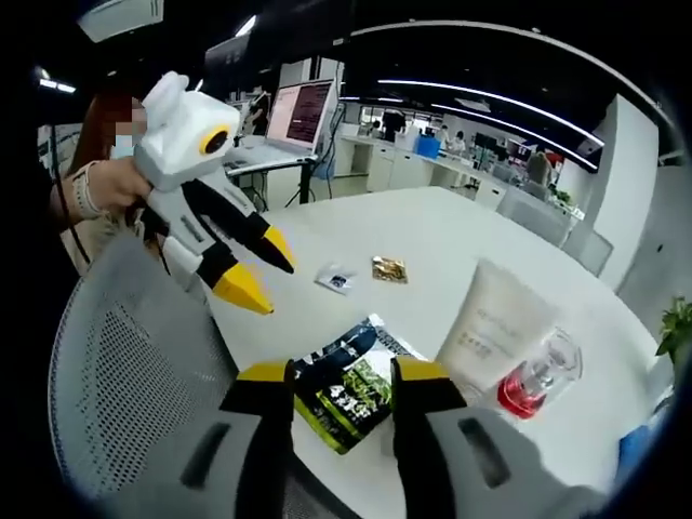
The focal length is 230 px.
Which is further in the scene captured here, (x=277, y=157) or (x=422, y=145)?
(x=422, y=145)

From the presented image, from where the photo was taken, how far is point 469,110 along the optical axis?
13.145 feet

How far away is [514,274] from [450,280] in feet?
0.738

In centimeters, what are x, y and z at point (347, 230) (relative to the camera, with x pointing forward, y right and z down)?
(52.1, 0.9, -6.4)

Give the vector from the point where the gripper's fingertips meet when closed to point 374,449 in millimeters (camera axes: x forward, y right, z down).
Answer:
(30, 18, 125)

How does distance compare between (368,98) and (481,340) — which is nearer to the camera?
(481,340)

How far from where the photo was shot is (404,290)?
1.203 ft

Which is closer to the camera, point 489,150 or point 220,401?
point 220,401

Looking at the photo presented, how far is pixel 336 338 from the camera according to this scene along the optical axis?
0.272m

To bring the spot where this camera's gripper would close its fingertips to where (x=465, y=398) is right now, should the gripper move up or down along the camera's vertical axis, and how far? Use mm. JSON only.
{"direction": "down", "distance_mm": 27}

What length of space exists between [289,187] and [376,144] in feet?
4.990

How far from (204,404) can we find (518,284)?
285mm

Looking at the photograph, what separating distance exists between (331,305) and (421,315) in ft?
0.441

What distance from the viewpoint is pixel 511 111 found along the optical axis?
3.206 metres

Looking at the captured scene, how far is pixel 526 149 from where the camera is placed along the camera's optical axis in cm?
301.0

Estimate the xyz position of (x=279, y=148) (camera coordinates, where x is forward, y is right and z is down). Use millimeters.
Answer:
(679, -215, -368)

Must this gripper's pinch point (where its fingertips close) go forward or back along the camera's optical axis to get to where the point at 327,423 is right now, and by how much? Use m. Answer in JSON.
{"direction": "forward", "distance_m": 0.050}

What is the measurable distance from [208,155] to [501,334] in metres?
0.227

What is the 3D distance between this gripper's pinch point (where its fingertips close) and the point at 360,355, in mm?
136

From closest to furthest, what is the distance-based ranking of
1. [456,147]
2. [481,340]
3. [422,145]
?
[481,340], [422,145], [456,147]

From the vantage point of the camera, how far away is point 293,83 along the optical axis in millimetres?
600

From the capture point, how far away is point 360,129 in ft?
11.390

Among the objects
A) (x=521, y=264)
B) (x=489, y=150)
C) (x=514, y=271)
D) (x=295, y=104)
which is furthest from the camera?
(x=489, y=150)

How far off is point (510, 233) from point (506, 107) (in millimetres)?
5014

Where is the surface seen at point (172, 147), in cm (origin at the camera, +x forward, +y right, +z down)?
(10.4, -11.1, -7.2)

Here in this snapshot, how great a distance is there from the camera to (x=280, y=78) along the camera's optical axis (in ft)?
10.769

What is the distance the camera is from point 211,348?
0.762ft
